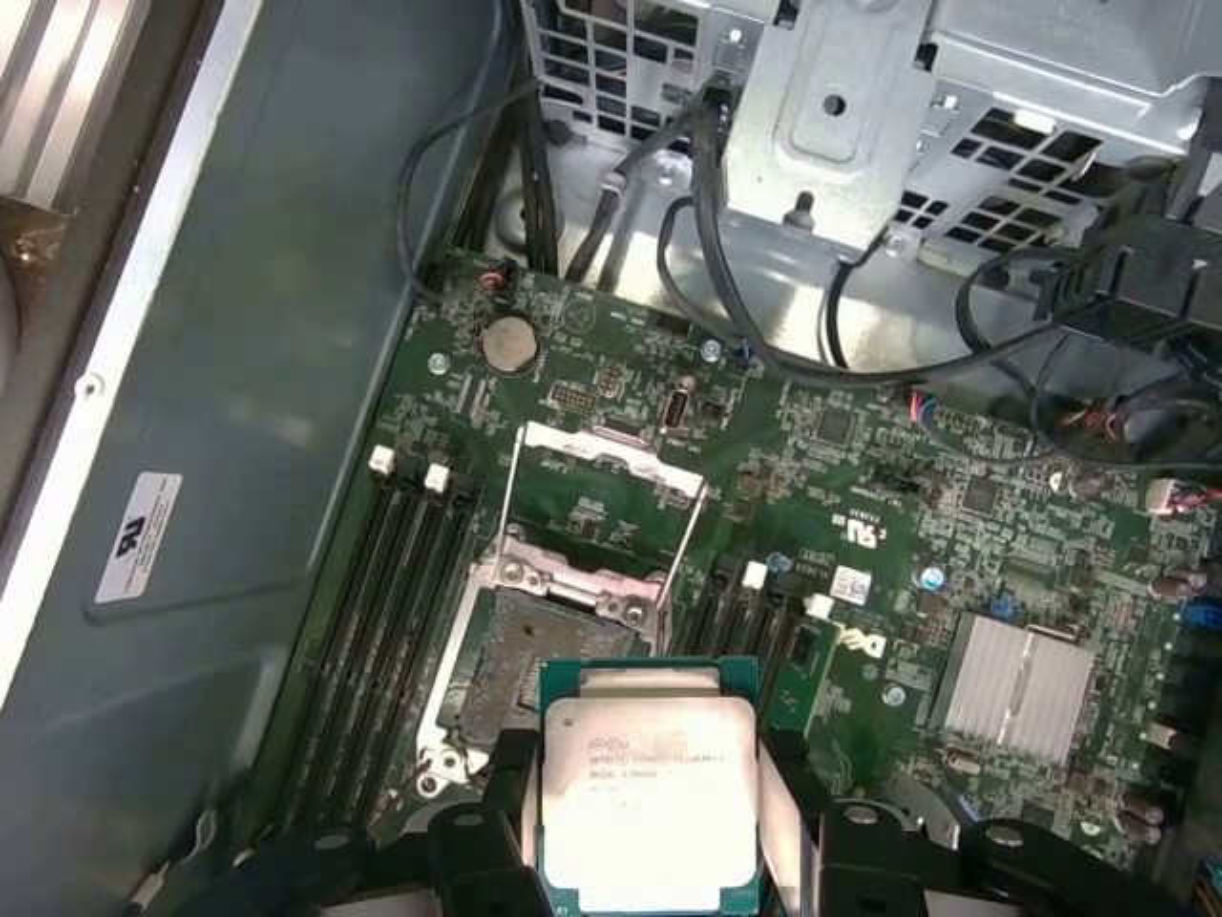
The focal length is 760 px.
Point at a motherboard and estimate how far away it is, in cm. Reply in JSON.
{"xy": [951, 619], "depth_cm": 27.2}
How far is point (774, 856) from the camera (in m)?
0.134
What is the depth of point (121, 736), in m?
0.190
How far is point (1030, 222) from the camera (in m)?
0.258
